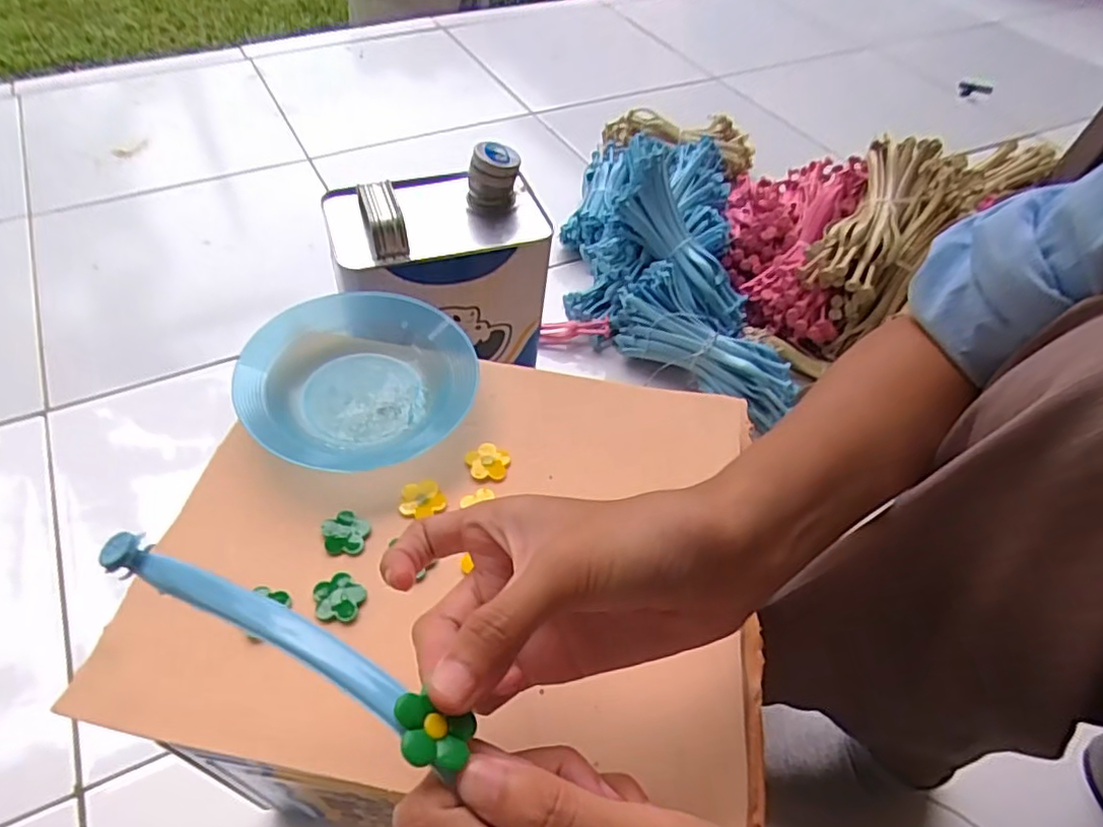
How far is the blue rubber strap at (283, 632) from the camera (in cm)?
18.8
